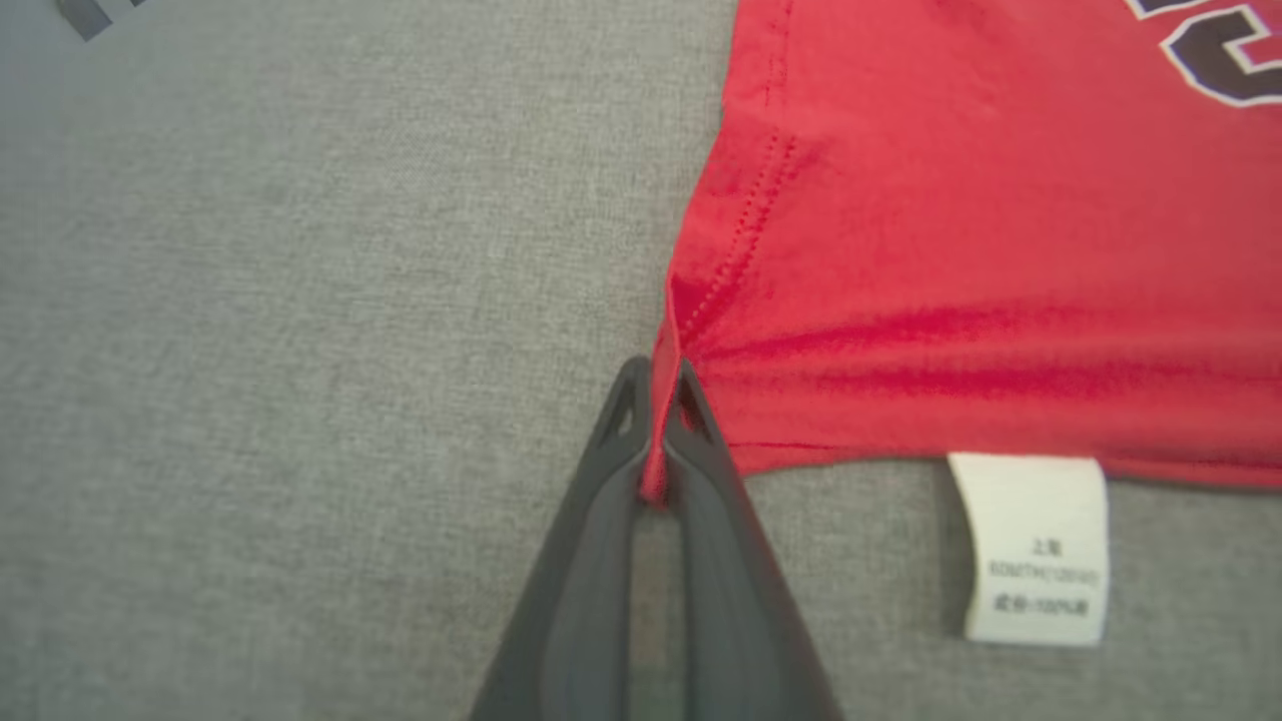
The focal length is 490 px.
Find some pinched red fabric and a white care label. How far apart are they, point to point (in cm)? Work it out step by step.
Pinched red fabric: pixel (655, 440), depth ~ 8.4 cm
White care label: pixel (1033, 545), depth ~ 8.2 cm
Difference across the image ~ 6.8 cm
Depth difference = 8.4 - 8.2 = 0.2 cm
Total distance = sqrt(difference across the image**2 + depth difference**2) = sqrt(6.8**2 + 0.2**2) = 6.8 cm
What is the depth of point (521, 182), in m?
0.126
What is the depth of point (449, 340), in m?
0.107
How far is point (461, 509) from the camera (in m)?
0.092
